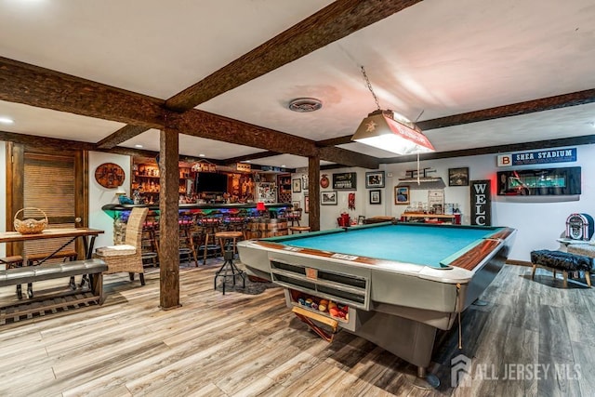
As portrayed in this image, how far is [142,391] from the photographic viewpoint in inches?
74.0

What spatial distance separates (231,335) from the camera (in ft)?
8.76

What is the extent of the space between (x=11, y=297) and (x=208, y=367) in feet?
11.4

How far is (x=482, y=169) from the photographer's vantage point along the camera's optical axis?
633 centimetres

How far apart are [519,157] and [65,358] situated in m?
7.80

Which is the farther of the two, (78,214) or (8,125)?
(78,214)

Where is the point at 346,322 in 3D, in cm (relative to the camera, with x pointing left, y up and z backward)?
(-35, -89, -202)

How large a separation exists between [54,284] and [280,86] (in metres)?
4.56

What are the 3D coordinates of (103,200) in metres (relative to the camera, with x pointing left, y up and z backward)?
(4.03, -0.04, -5.79)

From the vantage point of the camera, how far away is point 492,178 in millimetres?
6219

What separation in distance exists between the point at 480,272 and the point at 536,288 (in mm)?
3462

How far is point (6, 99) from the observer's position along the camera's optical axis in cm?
240

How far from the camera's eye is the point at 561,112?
3854mm

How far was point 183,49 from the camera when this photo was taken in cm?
220

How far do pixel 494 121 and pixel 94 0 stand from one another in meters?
4.92

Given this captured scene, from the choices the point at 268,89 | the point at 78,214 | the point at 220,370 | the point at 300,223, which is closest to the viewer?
the point at 220,370

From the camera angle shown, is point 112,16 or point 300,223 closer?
point 112,16

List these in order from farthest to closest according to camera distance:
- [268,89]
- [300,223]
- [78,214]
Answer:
[300,223] → [78,214] → [268,89]

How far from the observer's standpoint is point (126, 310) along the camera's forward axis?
331 cm

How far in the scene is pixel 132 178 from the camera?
634cm

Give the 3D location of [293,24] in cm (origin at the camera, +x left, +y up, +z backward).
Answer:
(3, 118, -188)

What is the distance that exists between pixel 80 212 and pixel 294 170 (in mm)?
6465

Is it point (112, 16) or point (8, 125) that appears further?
point (8, 125)
